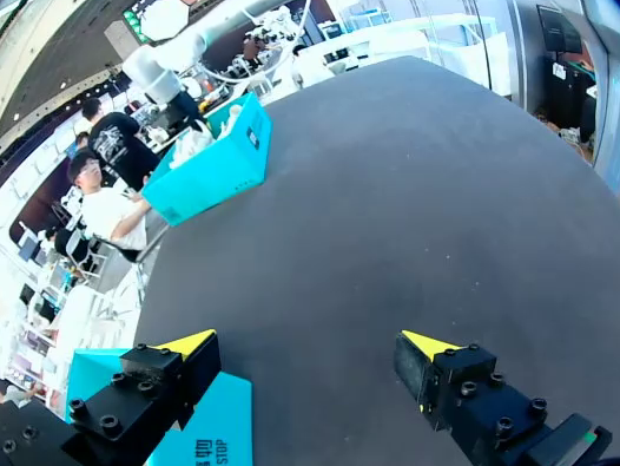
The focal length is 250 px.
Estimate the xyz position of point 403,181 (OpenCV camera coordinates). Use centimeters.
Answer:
(15.0, -8.4, 37.6)

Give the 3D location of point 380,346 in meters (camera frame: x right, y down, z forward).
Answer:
(0.075, 0.120, 0.239)

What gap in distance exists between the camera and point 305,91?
915mm

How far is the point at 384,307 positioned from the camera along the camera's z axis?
266mm

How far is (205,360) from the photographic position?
0.090 m

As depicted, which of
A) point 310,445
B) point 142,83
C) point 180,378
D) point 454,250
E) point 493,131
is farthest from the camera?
point 142,83

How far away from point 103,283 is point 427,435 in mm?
4093

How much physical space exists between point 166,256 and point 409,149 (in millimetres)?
591

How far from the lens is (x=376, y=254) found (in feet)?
1.035

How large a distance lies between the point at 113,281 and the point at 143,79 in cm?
313.4

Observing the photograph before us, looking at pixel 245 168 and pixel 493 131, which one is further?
pixel 245 168

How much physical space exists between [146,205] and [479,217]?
1.746m

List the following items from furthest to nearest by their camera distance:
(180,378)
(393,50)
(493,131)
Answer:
1. (393,50)
2. (493,131)
3. (180,378)

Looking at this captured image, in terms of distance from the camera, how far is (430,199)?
1.087ft

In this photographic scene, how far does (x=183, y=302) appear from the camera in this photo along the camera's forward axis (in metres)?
0.409

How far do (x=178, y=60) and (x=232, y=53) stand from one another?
4.971 meters

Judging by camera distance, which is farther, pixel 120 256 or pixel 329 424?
pixel 120 256

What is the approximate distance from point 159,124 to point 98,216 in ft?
5.272

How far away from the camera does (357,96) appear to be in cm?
67.4

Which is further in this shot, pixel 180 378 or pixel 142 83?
pixel 142 83

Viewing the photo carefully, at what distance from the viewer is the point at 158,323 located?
1.320ft

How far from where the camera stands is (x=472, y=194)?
305mm

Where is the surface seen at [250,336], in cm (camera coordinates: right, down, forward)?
(-8.0, 14.0, 31.0)
